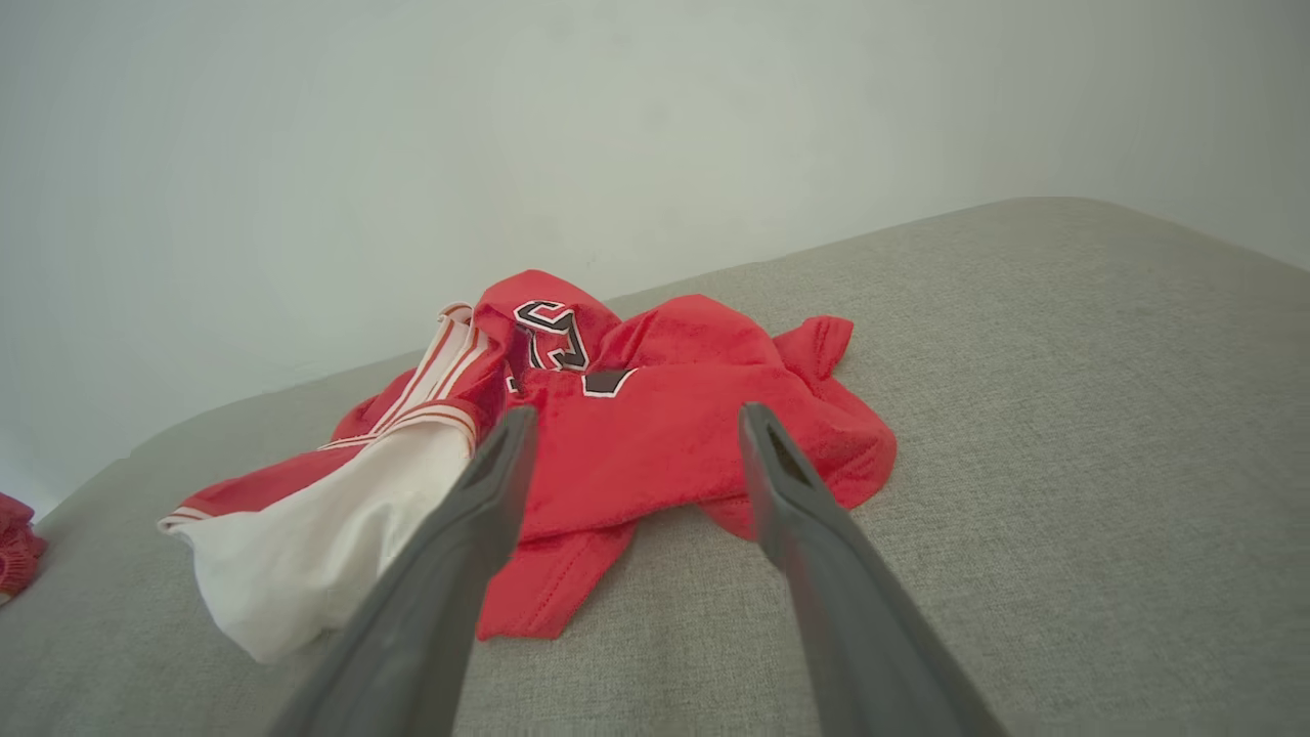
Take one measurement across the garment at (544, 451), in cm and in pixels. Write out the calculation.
True span ≈ 31.6 cm
Edge pixels: (205, 601), (844, 320)
Span in the image = √((844 − 205)² + (601 − 320)²) = 698 px
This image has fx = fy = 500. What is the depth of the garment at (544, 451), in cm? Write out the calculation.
Depth = focal length × true span ÷ span in the image = 500 × 31.6 ÷ 698 = 22.6 cm
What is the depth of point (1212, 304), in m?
0.253
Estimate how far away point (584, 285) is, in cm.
66.0
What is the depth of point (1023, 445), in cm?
21.1
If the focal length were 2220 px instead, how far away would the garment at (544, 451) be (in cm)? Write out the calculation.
Depth = focal length × true span ÷ span in the image = 2220 × 31.6 ÷ 698 = 100.5 cm
